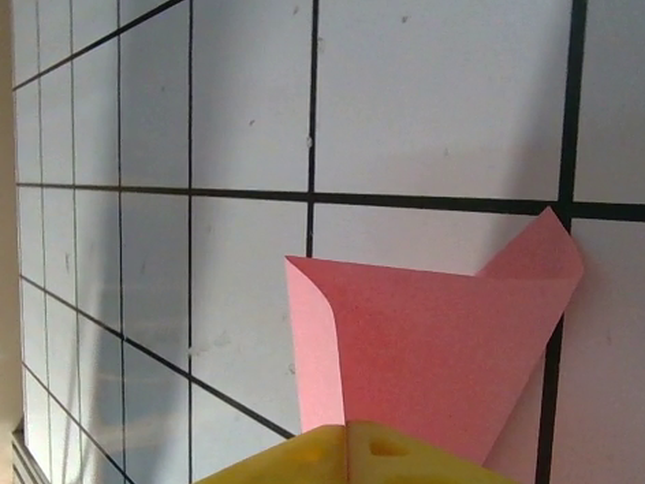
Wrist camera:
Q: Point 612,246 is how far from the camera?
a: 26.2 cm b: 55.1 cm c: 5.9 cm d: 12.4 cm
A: d
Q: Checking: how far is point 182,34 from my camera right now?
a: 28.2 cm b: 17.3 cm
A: a
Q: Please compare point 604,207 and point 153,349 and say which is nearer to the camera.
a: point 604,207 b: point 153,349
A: a
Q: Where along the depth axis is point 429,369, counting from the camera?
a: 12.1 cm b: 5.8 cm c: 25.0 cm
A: a
